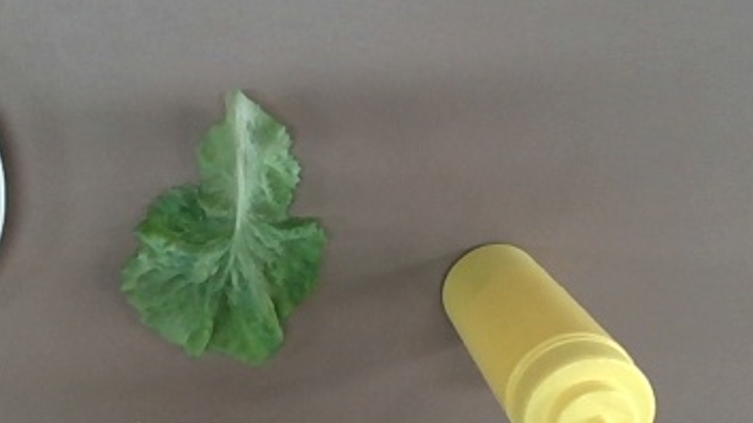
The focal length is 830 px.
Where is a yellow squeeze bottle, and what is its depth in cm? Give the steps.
Pixel: (575, 396)
Edge pixels: (498, 398), (594, 323)
Size in the image = √((594 − 498)² + (398 − 323)²) = 122 px
Physical size ≈ 5.8 cm
Distance from the camera = focal length × physical size ÷ size in the image = 830 × 5.8 ÷ 122 = 39.5 cm
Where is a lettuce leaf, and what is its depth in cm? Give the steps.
Pixel: (224, 262)
Edge pixels: (171, 338), (297, 161)
Size in the image = √((297 − 171)² + (338 − 161)²) = 217 px
Physical size ≈ 13.7 cm
Distance from the camera = focal length × physical size ÷ size in the image = 830 × 13.7 ÷ 217 = 52.4 cm
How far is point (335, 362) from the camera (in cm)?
54.8
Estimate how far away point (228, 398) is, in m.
0.555
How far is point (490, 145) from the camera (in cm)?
50.2
